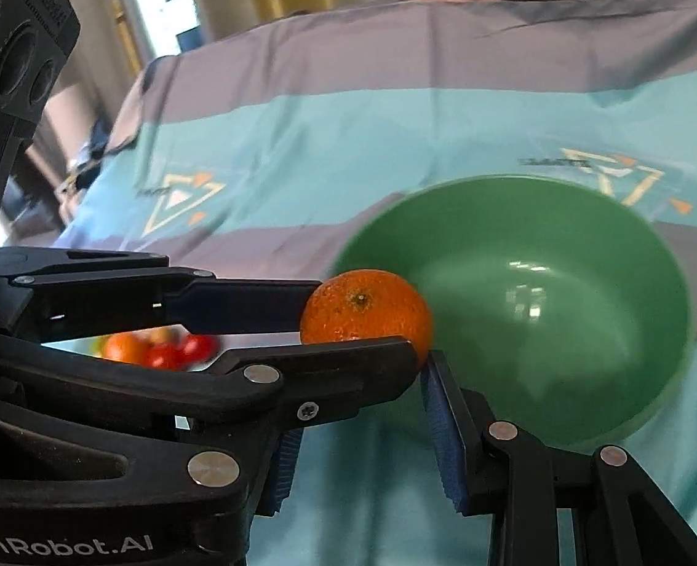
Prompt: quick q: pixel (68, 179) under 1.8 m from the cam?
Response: yes

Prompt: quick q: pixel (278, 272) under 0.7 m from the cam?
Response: yes

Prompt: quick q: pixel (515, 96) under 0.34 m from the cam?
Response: no

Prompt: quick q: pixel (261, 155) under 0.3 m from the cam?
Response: no

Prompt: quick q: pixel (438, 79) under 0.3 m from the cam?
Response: no

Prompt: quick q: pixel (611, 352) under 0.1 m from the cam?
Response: no

